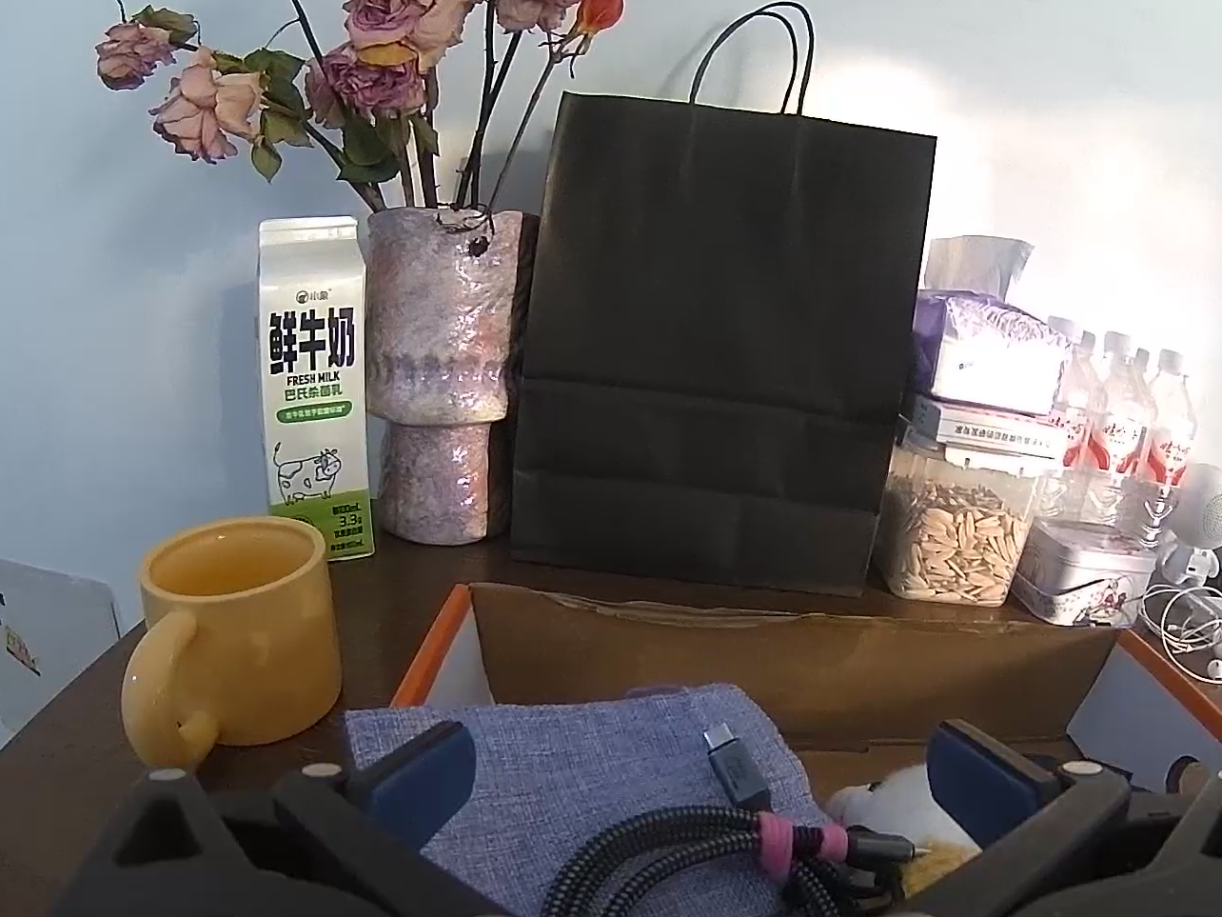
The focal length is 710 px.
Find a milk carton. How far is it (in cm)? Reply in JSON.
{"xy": [307, 257], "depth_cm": 37.1}
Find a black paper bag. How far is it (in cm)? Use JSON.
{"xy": [725, 266], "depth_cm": 43.1}
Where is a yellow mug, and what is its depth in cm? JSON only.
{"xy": [239, 662], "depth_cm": 24.8}
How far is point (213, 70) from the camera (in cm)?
26.9
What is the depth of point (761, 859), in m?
0.185
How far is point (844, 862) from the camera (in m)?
0.185
